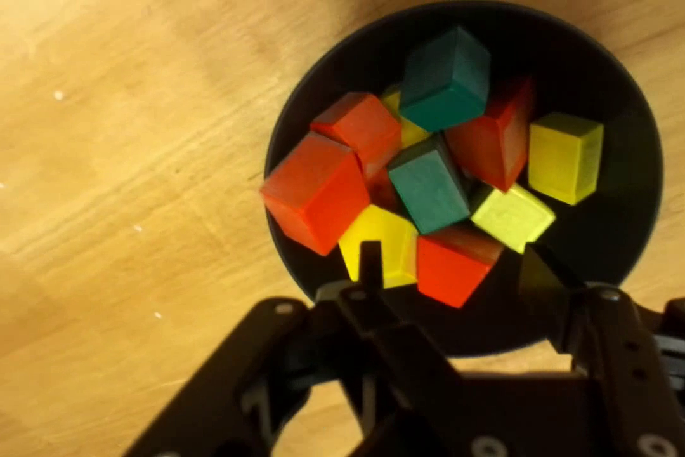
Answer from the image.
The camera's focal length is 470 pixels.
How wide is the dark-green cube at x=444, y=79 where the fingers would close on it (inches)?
1.5 in
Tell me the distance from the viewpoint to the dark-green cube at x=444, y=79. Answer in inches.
7.4 in
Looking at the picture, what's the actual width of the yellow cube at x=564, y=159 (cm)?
3.2 cm
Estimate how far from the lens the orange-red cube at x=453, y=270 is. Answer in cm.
23.9 cm
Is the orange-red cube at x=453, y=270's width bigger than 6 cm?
no
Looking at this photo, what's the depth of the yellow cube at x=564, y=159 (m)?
0.215 m
